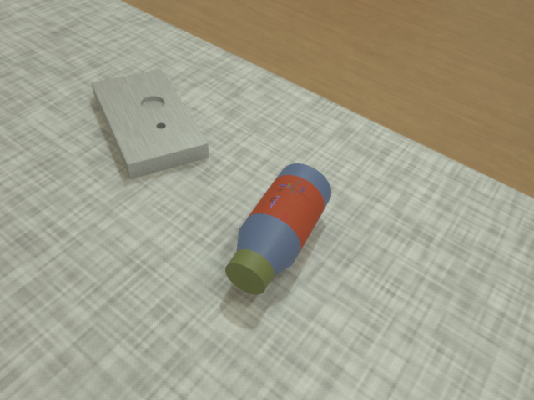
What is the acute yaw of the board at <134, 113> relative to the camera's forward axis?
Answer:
32°.
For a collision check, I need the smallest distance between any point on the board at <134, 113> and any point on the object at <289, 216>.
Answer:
0.074 m.
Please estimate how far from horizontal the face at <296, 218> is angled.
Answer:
34°.
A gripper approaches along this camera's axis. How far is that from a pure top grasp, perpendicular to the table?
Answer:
42°.
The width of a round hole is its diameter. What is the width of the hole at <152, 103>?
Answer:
0.022 m.
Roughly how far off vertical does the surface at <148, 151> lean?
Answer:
90°.
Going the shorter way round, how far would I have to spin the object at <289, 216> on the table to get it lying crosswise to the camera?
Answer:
63°.
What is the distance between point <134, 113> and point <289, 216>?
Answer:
0.192 m.
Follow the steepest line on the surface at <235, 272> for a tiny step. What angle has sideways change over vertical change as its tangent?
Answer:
0°.
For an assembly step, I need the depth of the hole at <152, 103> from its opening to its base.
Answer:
0.004 m.
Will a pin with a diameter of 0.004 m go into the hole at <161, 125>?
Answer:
Yes.
